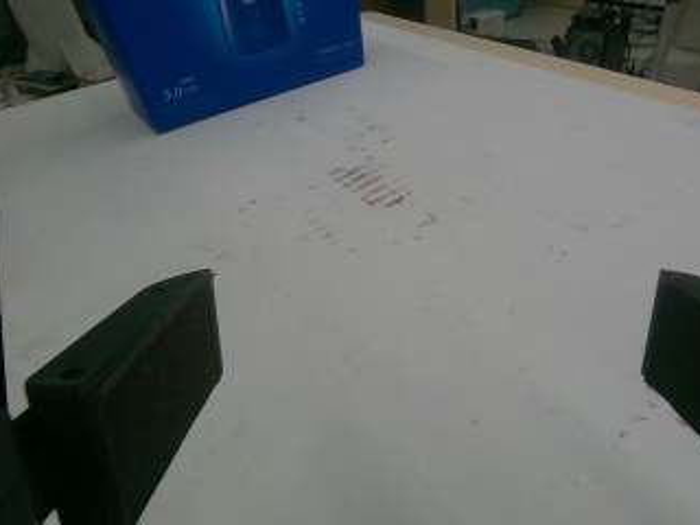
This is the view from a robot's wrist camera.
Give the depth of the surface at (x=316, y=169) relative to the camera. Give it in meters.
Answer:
That's 0.43 meters.
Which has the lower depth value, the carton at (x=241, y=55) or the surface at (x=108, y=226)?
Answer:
The nearer one is the surface at (x=108, y=226).
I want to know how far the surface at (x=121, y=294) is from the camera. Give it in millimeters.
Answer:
It's roughly 342 millimeters from the lens.
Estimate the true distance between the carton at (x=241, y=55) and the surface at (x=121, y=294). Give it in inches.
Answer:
roughly 13 inches
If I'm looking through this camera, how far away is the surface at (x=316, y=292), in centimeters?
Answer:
Estimated at 31 centimeters.
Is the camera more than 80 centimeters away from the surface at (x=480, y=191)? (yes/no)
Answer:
no
